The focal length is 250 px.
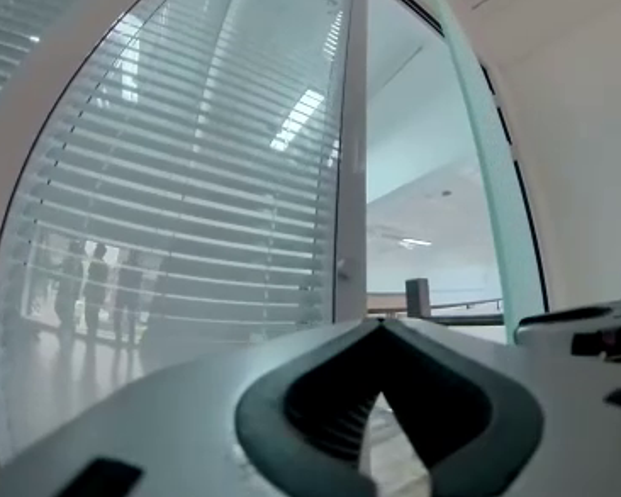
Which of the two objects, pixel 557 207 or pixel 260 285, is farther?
pixel 557 207

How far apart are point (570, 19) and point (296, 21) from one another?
1.878 meters

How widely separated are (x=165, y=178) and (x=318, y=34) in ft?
1.390

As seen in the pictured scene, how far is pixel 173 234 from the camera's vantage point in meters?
0.292

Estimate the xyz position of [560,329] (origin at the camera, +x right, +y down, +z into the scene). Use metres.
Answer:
(0.191, 0.079, 0.144)

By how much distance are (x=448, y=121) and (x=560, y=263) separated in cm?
147.6

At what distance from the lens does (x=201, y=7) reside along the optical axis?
0.322m

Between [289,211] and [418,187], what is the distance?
2.113m

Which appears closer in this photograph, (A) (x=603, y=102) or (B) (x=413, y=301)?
(A) (x=603, y=102)

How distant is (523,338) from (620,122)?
4.570 ft

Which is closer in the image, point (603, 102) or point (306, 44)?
point (306, 44)

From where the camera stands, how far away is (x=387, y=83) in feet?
8.388

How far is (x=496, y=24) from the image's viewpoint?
1171 millimetres

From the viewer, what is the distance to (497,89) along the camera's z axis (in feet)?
3.149

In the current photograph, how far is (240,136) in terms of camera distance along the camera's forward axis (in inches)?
13.32

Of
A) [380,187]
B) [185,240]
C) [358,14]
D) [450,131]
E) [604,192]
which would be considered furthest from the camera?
[380,187]

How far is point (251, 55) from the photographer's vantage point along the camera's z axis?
358mm

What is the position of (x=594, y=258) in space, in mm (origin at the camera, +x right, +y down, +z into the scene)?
(1177, 120, 678)

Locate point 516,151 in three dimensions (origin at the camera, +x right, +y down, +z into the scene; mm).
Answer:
(938, -422, 863)

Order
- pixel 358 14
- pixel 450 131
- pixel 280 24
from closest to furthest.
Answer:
1. pixel 280 24
2. pixel 358 14
3. pixel 450 131

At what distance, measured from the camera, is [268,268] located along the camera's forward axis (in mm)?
334

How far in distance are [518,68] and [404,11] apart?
992 millimetres

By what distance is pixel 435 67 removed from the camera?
186.5cm
